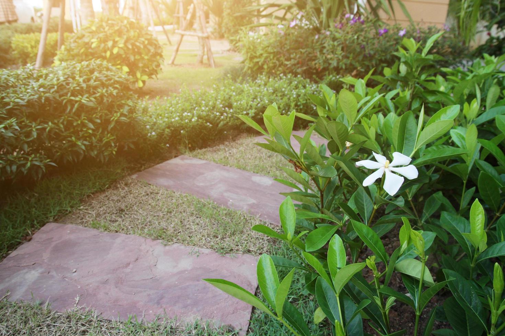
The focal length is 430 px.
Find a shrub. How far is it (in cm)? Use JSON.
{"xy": [332, 48], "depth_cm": 359.3}
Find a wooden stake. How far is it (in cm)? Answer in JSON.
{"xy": [181, 36], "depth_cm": 445.1}
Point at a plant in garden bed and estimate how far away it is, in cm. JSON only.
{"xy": [116, 47], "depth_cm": 341.5}
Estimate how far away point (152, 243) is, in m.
1.89
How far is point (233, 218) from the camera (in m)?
2.03
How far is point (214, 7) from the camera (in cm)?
480.7
